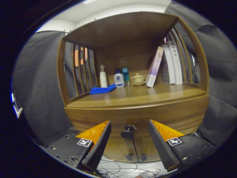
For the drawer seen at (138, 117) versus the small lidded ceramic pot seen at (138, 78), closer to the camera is the drawer.
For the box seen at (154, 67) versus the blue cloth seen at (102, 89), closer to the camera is the box.
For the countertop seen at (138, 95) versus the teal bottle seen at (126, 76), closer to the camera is the countertop.
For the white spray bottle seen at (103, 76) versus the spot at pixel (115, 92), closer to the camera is the spot at pixel (115, 92).
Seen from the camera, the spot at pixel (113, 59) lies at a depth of 57.0 cm.
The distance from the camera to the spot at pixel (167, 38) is 32.3 cm.
